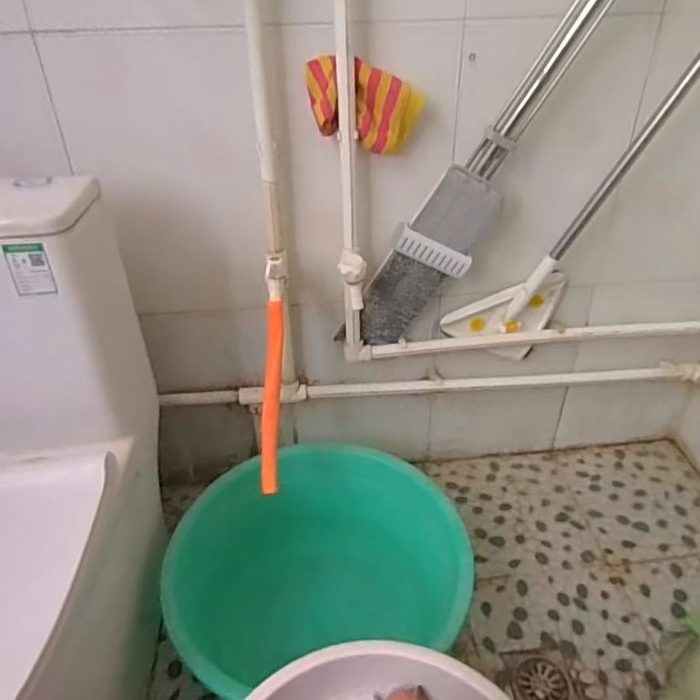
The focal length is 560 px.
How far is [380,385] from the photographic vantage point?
111.6 centimetres

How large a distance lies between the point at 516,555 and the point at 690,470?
46.3 centimetres

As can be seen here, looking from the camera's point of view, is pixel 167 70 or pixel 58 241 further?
pixel 167 70

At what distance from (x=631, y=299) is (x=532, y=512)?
1.537 feet

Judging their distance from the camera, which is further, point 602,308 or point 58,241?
point 602,308

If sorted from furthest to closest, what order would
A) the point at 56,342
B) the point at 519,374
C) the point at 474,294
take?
the point at 519,374, the point at 474,294, the point at 56,342

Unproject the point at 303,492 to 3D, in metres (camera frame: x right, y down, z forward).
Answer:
(-0.083, 0.253, 1.000)

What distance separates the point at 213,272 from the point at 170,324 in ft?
0.379

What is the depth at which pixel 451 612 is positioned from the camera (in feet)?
2.655

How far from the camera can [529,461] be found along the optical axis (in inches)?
50.33

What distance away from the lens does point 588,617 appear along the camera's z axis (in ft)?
3.224

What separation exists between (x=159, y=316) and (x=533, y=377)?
74.5 centimetres

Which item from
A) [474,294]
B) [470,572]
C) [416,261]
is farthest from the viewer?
[474,294]

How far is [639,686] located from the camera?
0.886m

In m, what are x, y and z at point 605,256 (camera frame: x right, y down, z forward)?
(0.466, -0.170, 1.025)

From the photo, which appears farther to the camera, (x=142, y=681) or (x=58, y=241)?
(x=142, y=681)

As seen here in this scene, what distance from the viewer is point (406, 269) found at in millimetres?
960

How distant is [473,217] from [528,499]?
62.7cm

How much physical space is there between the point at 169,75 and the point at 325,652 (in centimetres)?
78.7

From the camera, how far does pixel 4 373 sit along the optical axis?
0.748 metres

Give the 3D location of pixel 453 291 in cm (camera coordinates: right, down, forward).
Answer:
(19.3, -11.0, 105.1)

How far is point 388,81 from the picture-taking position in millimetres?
807

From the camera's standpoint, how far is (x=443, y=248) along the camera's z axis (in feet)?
3.013
